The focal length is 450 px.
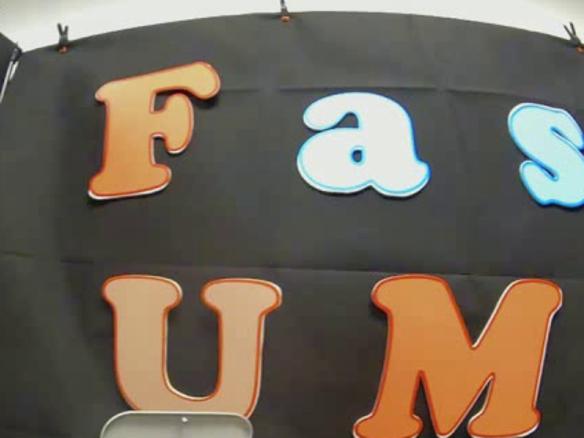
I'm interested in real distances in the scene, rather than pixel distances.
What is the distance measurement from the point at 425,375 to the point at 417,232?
0.910ft

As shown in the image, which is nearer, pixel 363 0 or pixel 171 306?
pixel 171 306

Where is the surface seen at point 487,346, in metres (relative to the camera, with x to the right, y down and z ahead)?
(0.373, 0.231, 0.718)

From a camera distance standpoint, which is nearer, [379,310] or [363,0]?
[379,310]

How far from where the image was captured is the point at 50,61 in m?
1.004

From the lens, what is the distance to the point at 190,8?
1.104 meters

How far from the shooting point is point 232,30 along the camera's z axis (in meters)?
1.011

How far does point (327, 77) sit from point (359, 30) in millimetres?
196

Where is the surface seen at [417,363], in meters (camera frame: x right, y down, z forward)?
(0.232, 0.261, 0.706)

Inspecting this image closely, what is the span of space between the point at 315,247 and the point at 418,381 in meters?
0.320

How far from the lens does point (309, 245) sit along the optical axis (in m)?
0.783

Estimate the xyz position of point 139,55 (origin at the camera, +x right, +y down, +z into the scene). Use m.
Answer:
(-0.343, -0.481, 1.001)

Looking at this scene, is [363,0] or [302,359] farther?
[363,0]

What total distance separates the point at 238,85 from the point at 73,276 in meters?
0.591

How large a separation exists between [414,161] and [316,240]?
26.6 centimetres

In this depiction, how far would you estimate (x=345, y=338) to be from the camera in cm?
72.5

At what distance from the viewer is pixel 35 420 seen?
670 mm

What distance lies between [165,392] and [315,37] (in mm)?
933

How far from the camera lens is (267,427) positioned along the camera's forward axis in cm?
68.1

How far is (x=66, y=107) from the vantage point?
0.951 meters

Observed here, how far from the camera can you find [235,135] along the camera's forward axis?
2.918 feet
